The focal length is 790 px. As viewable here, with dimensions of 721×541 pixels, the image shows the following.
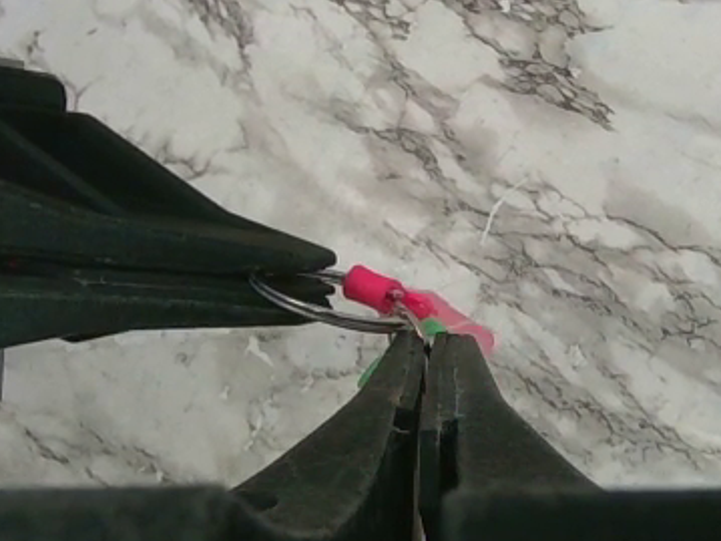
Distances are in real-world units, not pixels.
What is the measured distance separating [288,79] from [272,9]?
0.05m

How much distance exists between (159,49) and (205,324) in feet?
1.17

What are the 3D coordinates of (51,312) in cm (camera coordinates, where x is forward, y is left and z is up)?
(14.0, 5.1, -0.7)

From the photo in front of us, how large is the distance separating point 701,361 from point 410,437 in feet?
0.97

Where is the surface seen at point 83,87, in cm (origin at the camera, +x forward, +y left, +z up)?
(47.3, 15.7, 10.5)

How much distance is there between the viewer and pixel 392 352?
131 millimetres

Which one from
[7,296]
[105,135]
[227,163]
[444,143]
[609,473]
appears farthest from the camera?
[227,163]

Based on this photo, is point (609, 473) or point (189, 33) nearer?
point (609, 473)

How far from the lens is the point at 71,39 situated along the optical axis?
0.48m

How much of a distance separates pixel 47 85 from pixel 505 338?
0.806 ft

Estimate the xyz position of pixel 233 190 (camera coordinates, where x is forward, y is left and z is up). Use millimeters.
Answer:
(432, 66, 43)

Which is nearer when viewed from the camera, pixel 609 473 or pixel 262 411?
pixel 609 473

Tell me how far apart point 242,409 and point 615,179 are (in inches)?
8.52

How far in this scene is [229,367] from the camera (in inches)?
16.10

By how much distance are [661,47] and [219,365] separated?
0.912 ft

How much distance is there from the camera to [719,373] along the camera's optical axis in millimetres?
346

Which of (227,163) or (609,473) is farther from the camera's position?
(227,163)

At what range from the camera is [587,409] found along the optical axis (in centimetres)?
35.8

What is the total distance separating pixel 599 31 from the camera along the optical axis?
1.313ft

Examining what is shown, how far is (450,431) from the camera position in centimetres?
9.6

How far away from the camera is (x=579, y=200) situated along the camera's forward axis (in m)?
0.38

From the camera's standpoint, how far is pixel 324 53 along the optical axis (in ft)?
1.44

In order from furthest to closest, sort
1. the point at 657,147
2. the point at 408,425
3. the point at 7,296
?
the point at 657,147
the point at 7,296
the point at 408,425
